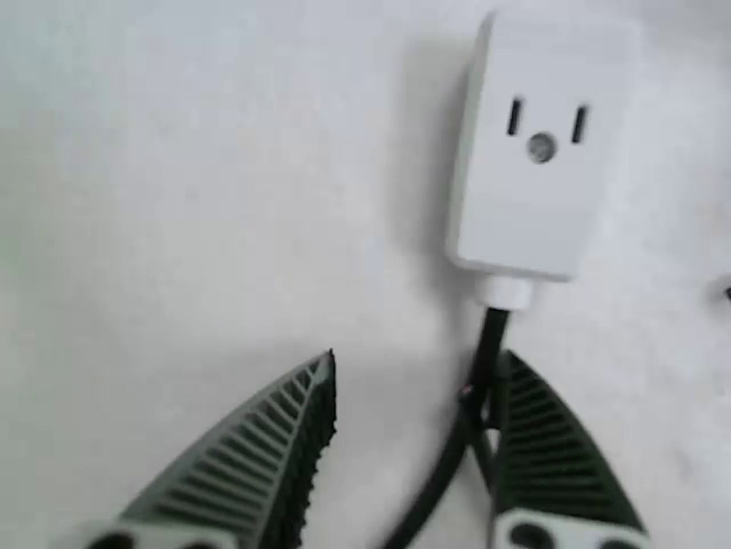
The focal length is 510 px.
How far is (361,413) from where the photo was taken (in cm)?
14.0

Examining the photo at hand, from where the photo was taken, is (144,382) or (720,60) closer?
(720,60)

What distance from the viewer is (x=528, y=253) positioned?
117 mm

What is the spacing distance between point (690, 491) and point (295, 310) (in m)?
0.110

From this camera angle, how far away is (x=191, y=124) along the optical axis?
0.139 m

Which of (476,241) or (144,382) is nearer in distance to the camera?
(476,241)

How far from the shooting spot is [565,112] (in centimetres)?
11.1

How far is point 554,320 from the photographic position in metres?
0.131

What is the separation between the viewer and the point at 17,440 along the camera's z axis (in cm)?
15.2

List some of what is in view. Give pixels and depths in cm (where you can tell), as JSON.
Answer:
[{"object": "white outlet socket", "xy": [543, 149], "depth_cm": 11.6}, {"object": "socket cord", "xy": [486, 342]}, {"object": "table", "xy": [173, 173], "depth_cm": 14.1}]

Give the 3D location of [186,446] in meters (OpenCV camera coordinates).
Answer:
(-0.051, 0.049, 0.147)

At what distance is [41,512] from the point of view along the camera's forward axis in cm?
15.4

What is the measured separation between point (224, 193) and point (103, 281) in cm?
4.3

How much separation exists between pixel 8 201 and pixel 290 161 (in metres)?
0.081

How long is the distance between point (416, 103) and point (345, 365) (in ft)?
0.232

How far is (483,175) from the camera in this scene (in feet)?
0.380

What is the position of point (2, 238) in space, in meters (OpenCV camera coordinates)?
(-0.103, -0.010, 0.146)
